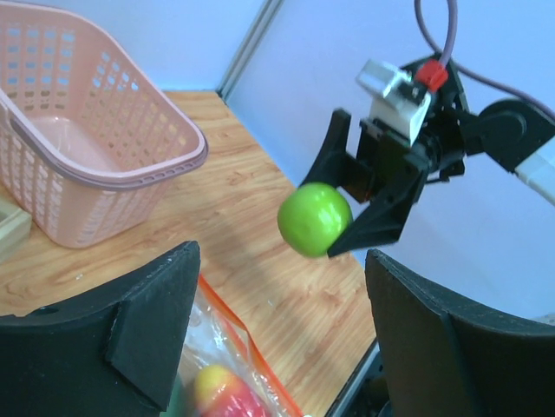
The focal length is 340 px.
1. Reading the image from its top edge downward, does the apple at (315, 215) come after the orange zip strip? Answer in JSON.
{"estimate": "no"}
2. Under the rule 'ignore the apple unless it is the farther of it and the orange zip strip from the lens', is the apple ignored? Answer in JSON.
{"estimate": "yes"}
